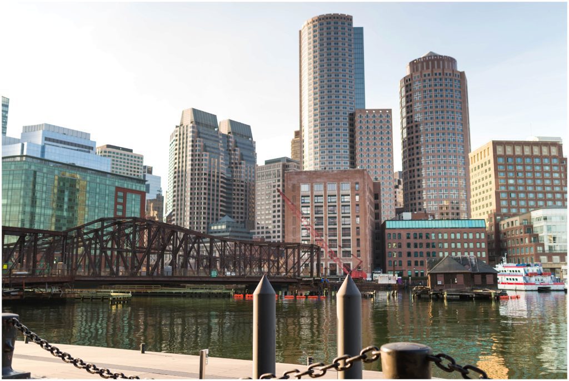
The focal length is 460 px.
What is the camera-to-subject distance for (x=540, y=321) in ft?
179

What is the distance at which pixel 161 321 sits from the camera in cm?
5703

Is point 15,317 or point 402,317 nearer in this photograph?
point 15,317

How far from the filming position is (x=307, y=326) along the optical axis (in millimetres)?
50562

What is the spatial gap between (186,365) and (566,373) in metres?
23.3

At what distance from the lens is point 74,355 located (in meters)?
23.8

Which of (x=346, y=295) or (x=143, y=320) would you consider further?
(x=143, y=320)

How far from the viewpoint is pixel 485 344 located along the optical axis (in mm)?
38062

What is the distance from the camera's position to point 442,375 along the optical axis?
27.0 metres

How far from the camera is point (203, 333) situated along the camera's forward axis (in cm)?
4566

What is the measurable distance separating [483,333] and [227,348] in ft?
82.8

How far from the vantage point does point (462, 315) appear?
62188 mm

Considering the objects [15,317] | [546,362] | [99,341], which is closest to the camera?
[15,317]

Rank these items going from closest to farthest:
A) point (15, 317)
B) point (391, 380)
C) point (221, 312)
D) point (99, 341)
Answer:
1. point (391, 380)
2. point (15, 317)
3. point (99, 341)
4. point (221, 312)

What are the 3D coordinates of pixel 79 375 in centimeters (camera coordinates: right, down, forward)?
(-783, 707, 1748)

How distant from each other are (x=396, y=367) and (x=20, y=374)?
10929mm

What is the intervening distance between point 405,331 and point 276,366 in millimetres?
29891

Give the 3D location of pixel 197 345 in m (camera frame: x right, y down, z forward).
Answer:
(-7.09, 12.67, 37.38)

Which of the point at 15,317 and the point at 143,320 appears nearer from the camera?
the point at 15,317

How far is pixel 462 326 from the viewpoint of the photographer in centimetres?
4991

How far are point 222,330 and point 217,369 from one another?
2972 cm

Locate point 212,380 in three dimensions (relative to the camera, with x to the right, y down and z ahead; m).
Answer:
(-2.44, 6.45, 15.54)

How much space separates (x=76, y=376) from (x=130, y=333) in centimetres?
2972
